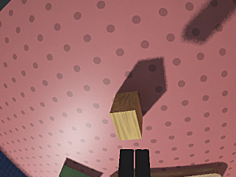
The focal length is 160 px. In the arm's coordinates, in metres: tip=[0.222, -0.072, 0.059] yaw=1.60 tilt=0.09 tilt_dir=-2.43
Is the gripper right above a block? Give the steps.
Block: pixel (127, 116)
Going straight down, the gripper lands at: (136, 123)
Gap right in the picture ≈ -0.010 m
Gap up in the picture ≈ 0.009 m
Picture right, in the arm's axes = (cos(yaw), sin(yaw)) = (cos(1.60), sin(1.60)) = (-0.029, 1.000)
Picture up, in the arm's axes = (-sin(yaw), cos(yaw)) = (-1.000, -0.029)
Move = gap right × picture right + gap up × picture up = -0.010 × (-0.029, 1.000) + 0.009 × (-1.000, -0.029) = (-0.009, -0.010) m
Goal = tip + move = (0.222, -0.072) + (-0.009, -0.010) = (0.213, -0.082) m
Distance to move = √((-0.009)² + (-0.010)²) = 0.013 m
Lined up (within 0.02 m)? 0.013 < 0.02, so yes
